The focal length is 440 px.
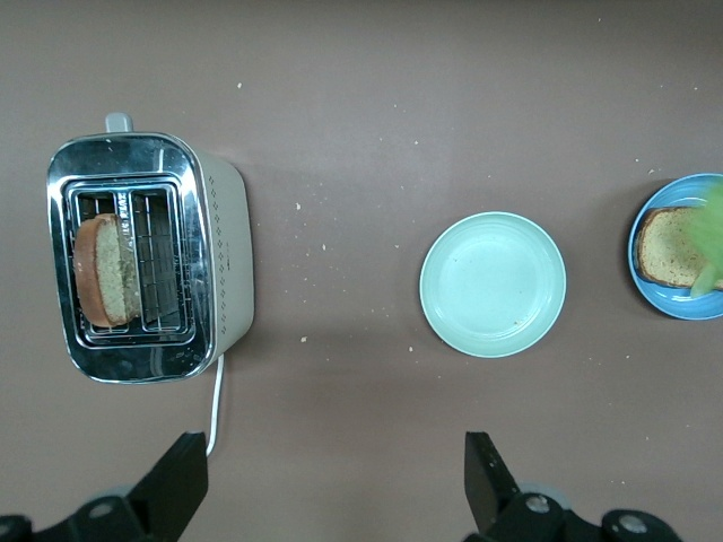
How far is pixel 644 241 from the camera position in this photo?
58.1 centimetres

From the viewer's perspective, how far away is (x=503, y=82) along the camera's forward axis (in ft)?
1.905

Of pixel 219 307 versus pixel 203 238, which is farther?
pixel 219 307

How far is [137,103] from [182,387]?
396 millimetres

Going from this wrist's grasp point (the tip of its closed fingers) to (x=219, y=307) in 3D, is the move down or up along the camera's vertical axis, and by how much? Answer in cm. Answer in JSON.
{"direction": "up", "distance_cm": 2.9}

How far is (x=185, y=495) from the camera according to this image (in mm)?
133

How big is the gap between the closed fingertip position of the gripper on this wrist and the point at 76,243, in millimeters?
333

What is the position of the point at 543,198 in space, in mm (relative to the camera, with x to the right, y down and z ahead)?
(245, -106, 597)

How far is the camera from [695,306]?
1.959 feet

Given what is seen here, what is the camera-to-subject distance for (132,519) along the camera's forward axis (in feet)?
0.329

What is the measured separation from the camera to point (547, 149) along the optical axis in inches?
23.23

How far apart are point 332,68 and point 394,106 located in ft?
0.316

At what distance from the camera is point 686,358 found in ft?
2.036

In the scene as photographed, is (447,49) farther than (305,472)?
No

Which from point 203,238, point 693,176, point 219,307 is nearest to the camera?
point 203,238

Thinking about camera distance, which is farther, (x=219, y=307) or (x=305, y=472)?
(x=305, y=472)

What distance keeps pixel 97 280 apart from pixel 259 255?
9.56 inches

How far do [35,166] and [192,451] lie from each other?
0.633m

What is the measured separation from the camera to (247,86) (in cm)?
57.9

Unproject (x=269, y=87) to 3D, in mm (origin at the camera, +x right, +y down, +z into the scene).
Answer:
(-127, -250, 580)

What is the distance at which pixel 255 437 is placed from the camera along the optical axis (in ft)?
2.073

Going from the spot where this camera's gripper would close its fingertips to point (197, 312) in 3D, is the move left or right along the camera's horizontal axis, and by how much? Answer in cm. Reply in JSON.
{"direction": "left", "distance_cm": 15.5}

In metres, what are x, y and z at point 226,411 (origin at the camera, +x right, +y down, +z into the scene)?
(-0.199, 0.196, 0.628)

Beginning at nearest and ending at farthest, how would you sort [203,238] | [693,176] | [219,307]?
[203,238] < [219,307] < [693,176]

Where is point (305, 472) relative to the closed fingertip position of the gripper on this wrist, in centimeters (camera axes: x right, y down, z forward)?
(-7.7, 22.6, 47.4)

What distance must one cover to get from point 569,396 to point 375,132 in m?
0.464

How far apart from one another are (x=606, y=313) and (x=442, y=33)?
1.459 ft
